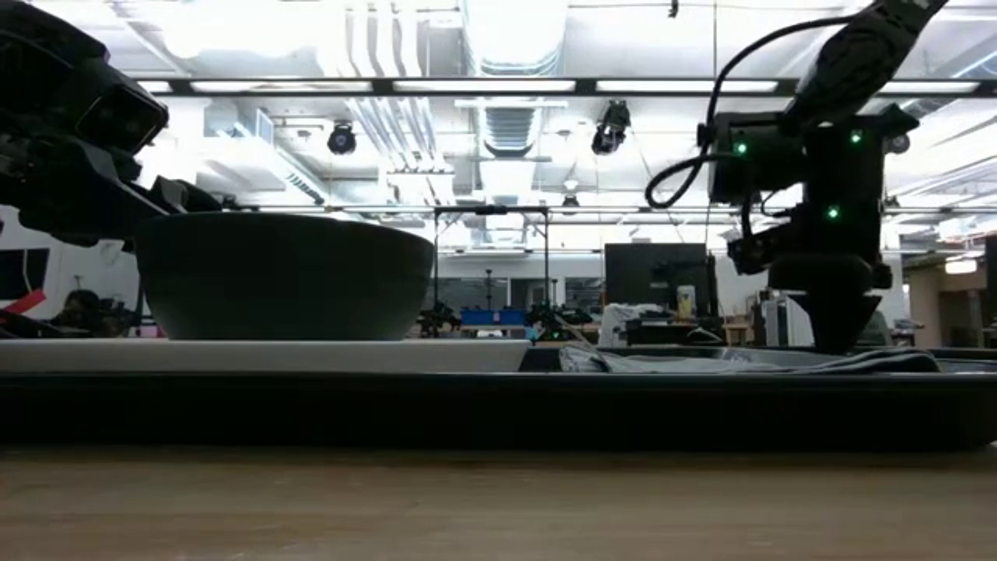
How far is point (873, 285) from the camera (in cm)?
48.3
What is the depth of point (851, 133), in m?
0.40
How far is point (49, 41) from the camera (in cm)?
35.2
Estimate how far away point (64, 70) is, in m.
0.36
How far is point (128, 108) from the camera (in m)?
0.35
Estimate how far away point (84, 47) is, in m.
0.37
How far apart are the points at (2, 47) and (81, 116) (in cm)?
8.6
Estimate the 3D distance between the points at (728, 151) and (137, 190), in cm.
45.9
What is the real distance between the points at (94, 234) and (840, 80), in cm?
53.2
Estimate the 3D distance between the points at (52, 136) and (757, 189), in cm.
52.0
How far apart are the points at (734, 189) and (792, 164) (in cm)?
4.6
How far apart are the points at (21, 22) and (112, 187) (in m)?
0.15
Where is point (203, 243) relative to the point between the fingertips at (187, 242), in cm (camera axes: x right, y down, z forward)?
0.4, 0.0, 1.0
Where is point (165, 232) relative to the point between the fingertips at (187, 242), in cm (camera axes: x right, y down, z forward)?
-0.5, -0.5, -1.4
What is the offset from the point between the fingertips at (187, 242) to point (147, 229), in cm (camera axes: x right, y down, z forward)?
-1.6, -0.7, -1.4
